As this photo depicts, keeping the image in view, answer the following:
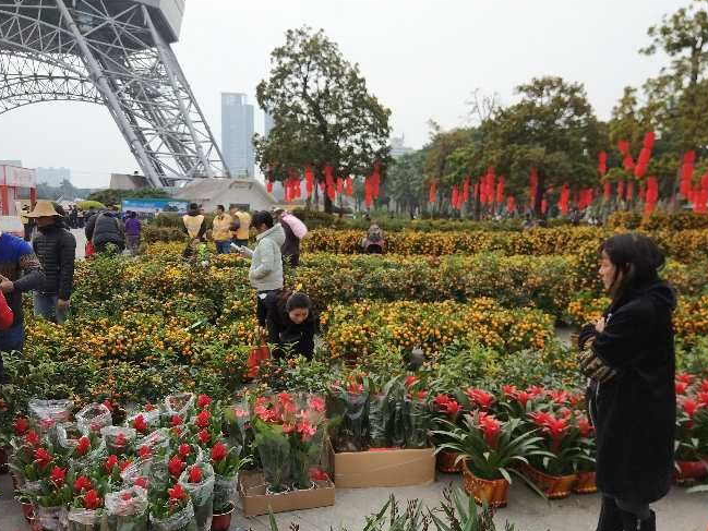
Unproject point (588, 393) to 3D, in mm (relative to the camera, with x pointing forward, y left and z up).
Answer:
(2707, -1099, -599)

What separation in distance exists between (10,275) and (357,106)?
2367cm

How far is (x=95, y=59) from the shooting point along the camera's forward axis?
5156cm

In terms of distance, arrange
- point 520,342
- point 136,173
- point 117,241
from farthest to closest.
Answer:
1. point 136,173
2. point 117,241
3. point 520,342

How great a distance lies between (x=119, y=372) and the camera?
445 cm

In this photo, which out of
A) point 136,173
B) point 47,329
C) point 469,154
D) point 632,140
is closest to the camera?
point 47,329

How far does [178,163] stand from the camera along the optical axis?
174ft

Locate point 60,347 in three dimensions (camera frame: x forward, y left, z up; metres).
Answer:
(5.07, 2.58, -0.72)

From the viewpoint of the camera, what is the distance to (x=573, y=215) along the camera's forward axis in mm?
43192

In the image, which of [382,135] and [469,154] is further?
[469,154]

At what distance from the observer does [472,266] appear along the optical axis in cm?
899

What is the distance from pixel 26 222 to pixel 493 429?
56.6ft

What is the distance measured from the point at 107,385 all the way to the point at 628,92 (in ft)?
65.3

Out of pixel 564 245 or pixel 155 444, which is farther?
pixel 564 245

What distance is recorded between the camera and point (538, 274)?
888 centimetres

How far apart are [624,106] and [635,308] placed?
1992cm

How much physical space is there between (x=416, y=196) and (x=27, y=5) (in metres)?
43.5

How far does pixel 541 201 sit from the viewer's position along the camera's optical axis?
3251 cm

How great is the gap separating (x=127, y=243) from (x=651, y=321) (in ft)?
46.2

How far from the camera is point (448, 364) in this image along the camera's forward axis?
4.88 m

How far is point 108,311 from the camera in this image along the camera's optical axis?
278 inches

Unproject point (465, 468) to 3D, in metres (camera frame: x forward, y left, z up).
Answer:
(3.67, -0.71, -1.30)

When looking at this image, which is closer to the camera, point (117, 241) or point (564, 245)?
point (117, 241)
